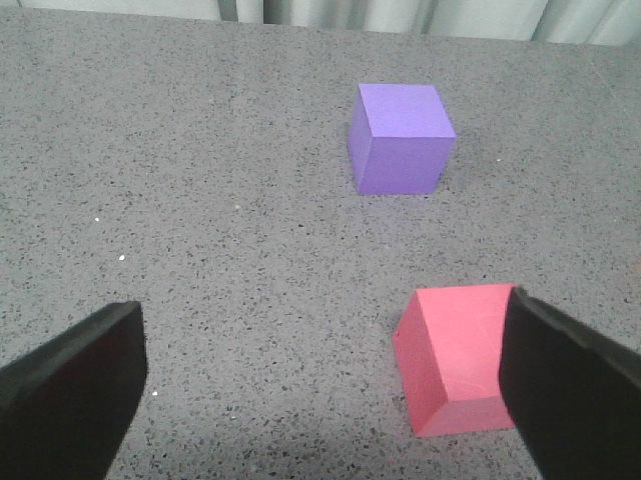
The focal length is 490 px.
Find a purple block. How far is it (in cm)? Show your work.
Pixel: (401, 137)
Edge pixels: (402, 84), (402, 193)
Span in pixels = 193 - 84 = 109 px
True span: about 8.3 cm
Depth = focal length * true span / span in pixels = 490 * 8.3 / 109 = 37.3 cm
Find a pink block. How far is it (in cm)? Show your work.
Pixel: (456, 355)
Edge pixels: (453, 287), (453, 433)
Span in pixels = 433 - 287 = 146 px
True span: about 7.8 cm
Depth = focal length * true span / span in pixels = 490 * 7.8 / 146 = 26.2 cm
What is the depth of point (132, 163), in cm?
37.7
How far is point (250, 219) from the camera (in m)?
0.355
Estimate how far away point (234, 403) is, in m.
0.271
